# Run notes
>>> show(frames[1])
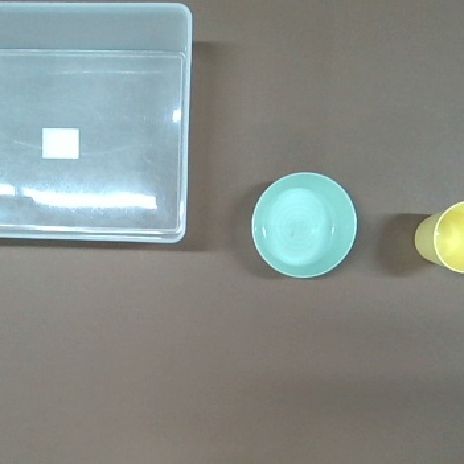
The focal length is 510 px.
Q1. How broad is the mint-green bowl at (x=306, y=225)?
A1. ~12.4 centimetres

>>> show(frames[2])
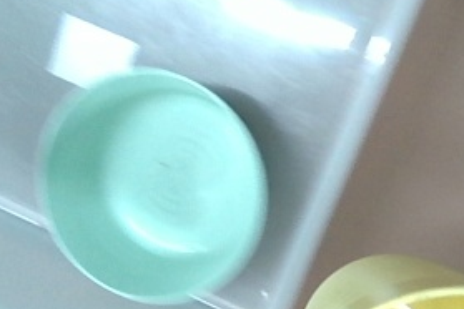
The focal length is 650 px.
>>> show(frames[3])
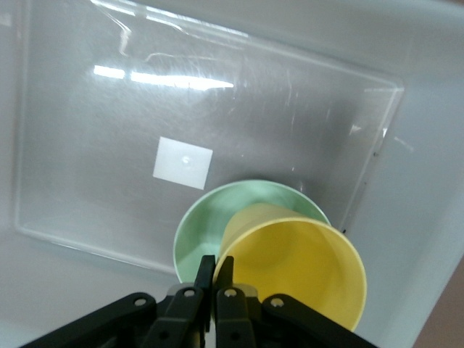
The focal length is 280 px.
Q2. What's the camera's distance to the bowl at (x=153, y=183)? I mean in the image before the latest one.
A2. ~37.7 centimetres

